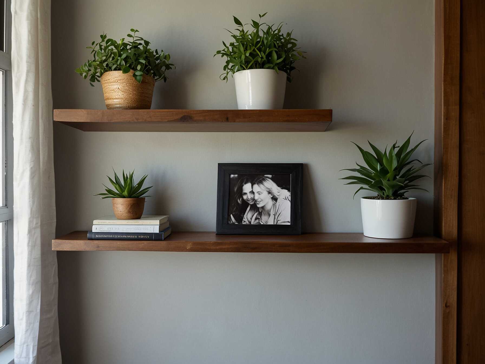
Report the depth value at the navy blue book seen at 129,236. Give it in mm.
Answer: Approx. 1437 millimetres
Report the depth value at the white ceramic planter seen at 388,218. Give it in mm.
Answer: Approx. 1444 millimetres
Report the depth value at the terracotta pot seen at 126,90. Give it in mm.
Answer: Approx. 1437 millimetres
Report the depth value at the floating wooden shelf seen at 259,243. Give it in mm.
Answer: Approx. 1420 millimetres
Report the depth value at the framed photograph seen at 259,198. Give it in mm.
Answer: Approx. 1565 millimetres
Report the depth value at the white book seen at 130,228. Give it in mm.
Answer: Approx. 1443 millimetres
